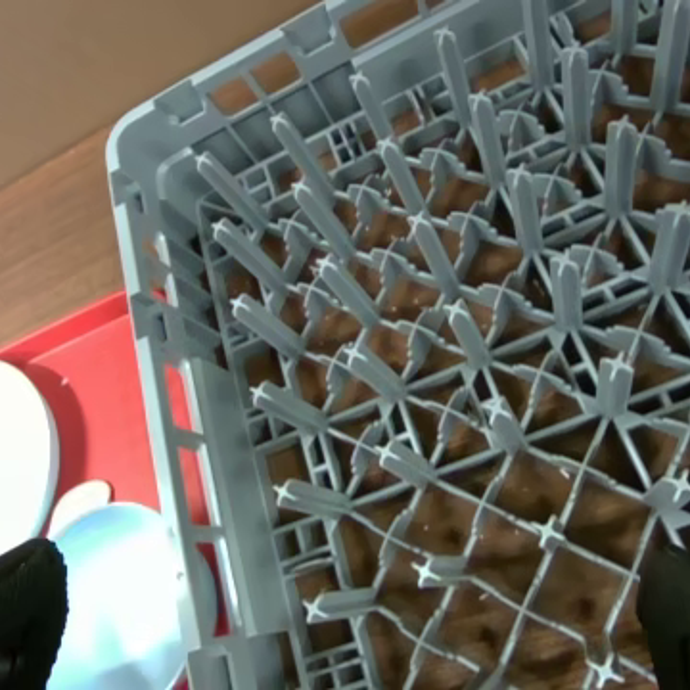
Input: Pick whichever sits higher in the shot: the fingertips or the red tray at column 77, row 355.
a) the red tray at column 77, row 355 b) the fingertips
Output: a) the red tray at column 77, row 355
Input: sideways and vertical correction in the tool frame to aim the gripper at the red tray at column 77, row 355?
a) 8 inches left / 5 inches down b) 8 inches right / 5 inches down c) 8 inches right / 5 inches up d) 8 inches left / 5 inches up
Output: a) 8 inches left / 5 inches down
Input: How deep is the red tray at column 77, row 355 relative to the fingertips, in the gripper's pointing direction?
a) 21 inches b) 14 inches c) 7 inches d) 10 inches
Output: b) 14 inches
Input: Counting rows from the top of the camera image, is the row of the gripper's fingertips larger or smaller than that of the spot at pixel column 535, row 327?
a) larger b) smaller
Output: a) larger
